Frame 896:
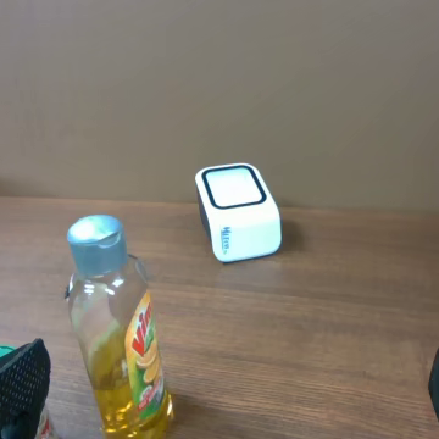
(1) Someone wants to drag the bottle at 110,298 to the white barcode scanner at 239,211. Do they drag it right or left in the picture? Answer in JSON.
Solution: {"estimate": "right"}
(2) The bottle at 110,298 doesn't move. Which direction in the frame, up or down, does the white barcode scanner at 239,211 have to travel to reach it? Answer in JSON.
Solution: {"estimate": "down"}
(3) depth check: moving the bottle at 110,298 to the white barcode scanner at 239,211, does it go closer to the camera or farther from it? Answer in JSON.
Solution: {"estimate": "farther"}
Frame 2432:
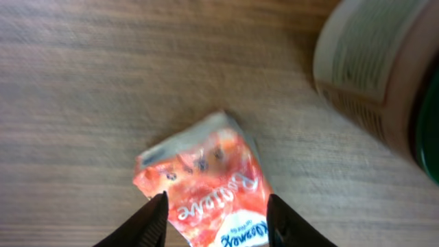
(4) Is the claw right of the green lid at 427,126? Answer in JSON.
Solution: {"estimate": false}
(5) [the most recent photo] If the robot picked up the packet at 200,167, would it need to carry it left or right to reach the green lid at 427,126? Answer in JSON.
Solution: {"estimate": "right"}
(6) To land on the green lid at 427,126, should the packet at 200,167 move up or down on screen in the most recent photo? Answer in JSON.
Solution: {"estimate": "up"}
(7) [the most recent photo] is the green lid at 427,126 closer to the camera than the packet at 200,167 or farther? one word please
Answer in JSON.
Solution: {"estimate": "closer"}
